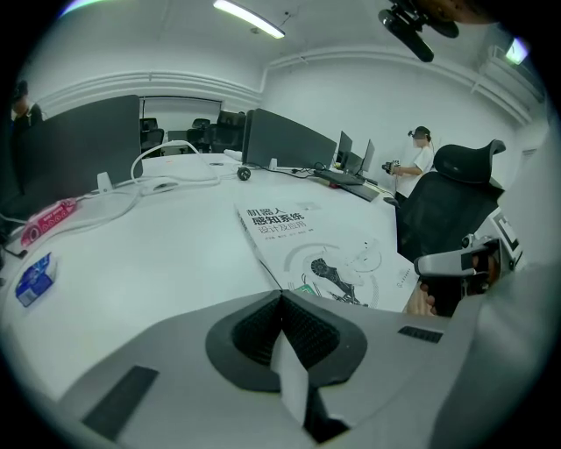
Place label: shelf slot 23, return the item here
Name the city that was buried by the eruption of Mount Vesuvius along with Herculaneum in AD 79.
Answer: The city was Pompeii.
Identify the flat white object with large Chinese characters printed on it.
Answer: It is a book with a mostly white cover.
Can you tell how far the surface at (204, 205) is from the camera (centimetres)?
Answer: 23.3 cm
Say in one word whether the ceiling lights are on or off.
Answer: On
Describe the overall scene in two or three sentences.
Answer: A white work surface in an office-like room holds a book, a white cable, a small blue item and a pink item, with dark monitors or panels behind them. On the right there is a black mesh chair, and a person in a white top and dark cap stands further back. Part of a grey gripper with black ribbed pieces fills the bottom of the view.
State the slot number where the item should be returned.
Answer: Slot 23
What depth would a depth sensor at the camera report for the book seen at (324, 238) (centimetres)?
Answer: 19.4 cm
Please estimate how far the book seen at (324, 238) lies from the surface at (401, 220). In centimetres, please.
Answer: 53.1 cm
